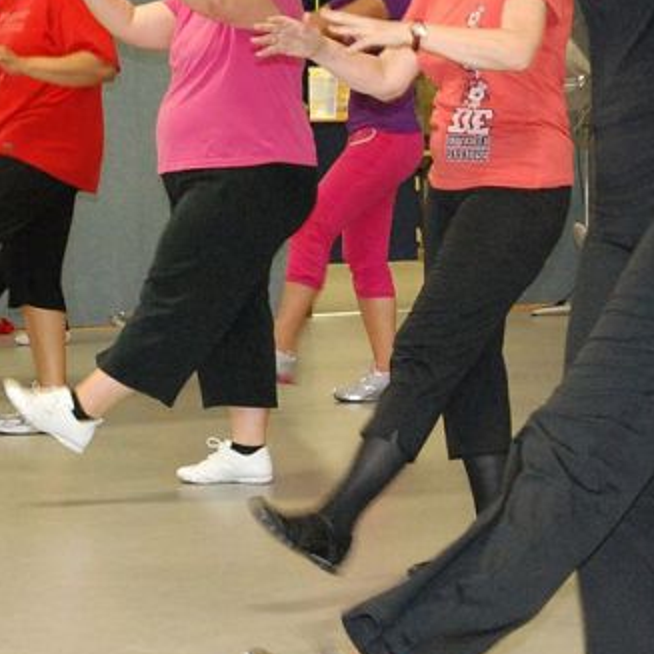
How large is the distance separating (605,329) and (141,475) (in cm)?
295

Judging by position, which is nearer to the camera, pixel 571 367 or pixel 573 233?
pixel 571 367

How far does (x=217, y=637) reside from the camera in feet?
11.7

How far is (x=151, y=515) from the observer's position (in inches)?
184

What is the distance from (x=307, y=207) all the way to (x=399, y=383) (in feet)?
4.05

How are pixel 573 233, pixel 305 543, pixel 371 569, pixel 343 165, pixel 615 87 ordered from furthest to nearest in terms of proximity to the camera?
pixel 573 233
pixel 343 165
pixel 371 569
pixel 305 543
pixel 615 87

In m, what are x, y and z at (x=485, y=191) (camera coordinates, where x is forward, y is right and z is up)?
(3.75, 0.30, 0.26)

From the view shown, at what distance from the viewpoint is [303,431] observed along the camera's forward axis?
19.6 feet

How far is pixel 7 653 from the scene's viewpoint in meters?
3.44

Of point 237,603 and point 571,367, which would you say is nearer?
point 571,367

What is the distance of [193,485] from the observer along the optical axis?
5040 millimetres

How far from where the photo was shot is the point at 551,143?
3762 millimetres

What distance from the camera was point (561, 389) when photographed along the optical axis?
7.80 ft

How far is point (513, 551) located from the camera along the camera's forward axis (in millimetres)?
2278

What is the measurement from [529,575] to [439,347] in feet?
4.63

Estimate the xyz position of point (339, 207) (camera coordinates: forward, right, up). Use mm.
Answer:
(6267, 39, 383)

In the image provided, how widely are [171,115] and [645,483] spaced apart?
2630 mm

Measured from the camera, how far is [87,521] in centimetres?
460

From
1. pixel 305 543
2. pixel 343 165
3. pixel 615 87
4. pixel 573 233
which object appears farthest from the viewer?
pixel 573 233

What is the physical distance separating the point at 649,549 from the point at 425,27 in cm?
88

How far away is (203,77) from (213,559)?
1.21m

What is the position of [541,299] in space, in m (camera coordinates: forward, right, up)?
(10.08, 1.09, 0.14)

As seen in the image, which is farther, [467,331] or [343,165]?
[343,165]
